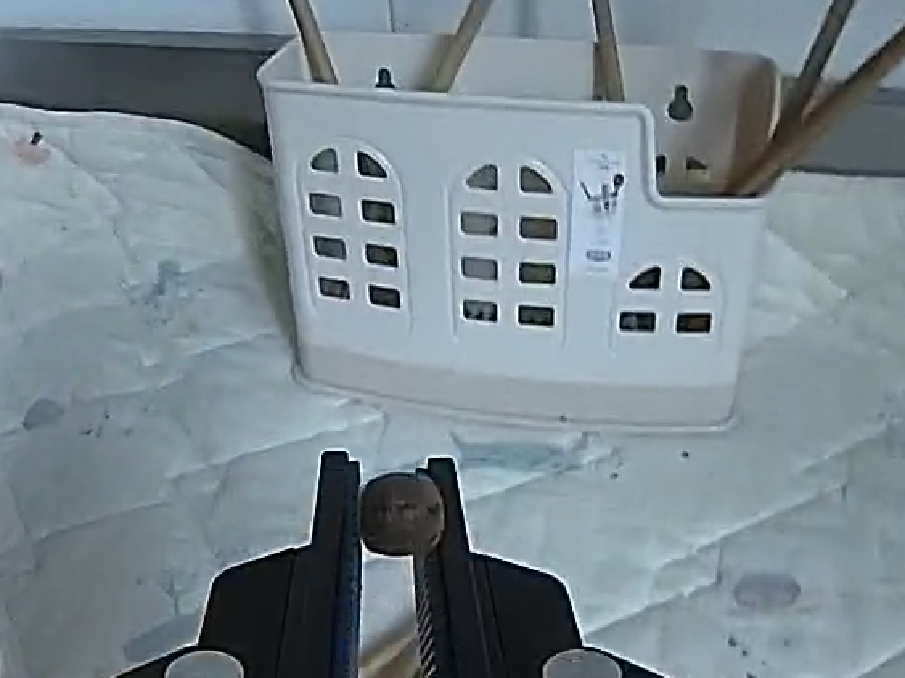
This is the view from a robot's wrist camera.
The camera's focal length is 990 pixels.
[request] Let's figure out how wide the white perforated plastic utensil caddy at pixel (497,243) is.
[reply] approximately 0.185 meters
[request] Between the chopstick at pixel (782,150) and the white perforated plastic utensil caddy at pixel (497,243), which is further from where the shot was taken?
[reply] the white perforated plastic utensil caddy
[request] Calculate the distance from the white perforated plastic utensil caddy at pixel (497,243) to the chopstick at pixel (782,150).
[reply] approximately 0.110 meters
